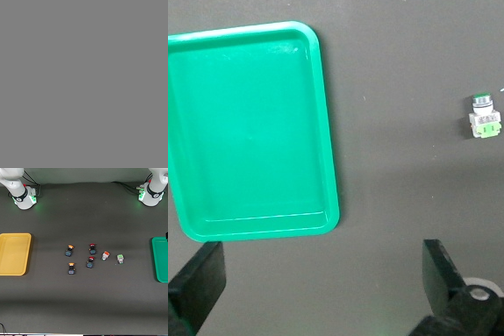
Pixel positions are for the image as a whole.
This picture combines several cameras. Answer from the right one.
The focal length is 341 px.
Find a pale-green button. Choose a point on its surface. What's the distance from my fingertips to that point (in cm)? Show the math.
Where the fingertips would meet: pixel (325, 262), depth ≈ 16.4 cm
Pale-green button: pixel (485, 116), depth ≈ 49.3 cm
Forward = object depth - fingertip depth = 49.3 - 16.4 = 32.9 cm
Right of the fingertips ≈ 21.2 cm
Down from the fingertips ≈ -8.9 cm
Straight-line distance = √(forward² + right² + down²) = √(32.9² + 21.2² + (-8.9)²) = 40.1 cm
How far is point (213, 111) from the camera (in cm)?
53.3
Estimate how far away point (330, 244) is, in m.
0.584
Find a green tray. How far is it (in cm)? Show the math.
Pixel: (243, 131)
Edges: (227, 29), (253, 238)
Span in the image = √((253 - 227)² + (238 - 29)²) = 211 px
Physical span ≈ 33.1 cm
Distance from the camera = focal length · physical span / span in the image = 341 · 33.1 / 211 = 53.5 cm
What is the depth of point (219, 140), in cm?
54.4
